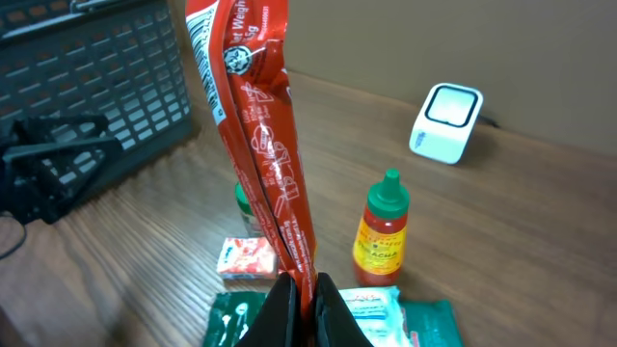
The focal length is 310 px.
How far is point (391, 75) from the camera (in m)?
0.680
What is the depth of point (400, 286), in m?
0.397
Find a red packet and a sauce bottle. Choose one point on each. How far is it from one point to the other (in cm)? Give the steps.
Red packet: at (236, 27), depth ~ 7.3 cm
Sauce bottle: at (382, 229), depth ~ 31.7 cm
Offset across the image ~ 13.1 cm
Depth offset = 31.7 - 7.3 = 24.4 cm
Straight-line distance = sqrt(offset across the image**2 + depth offset**2) = sqrt(13.1**2 + 24.4**2) = 27.7 cm
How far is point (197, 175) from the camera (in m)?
0.568
